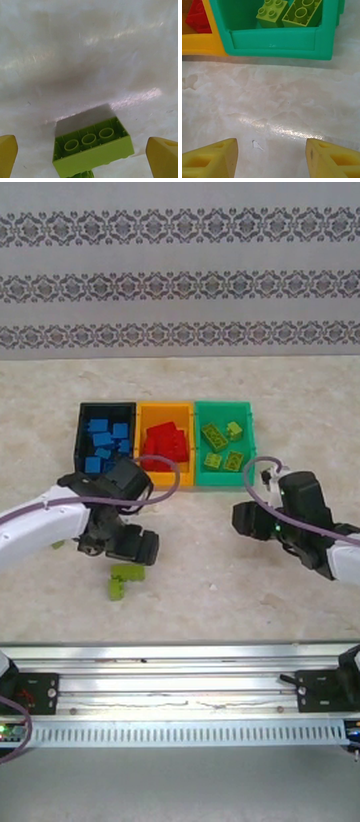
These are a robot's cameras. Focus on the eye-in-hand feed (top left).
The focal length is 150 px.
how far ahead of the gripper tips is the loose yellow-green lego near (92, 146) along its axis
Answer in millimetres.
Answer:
16 mm
